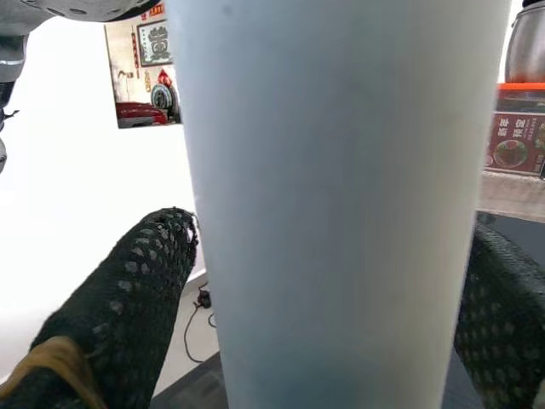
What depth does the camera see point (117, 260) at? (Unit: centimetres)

6.7 centimetres

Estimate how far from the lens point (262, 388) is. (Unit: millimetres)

64 millimetres

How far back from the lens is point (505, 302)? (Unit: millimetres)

62 millimetres

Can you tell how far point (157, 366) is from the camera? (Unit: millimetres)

70 millimetres

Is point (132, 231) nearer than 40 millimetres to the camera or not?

no

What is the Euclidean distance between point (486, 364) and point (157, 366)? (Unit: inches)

2.5 inches

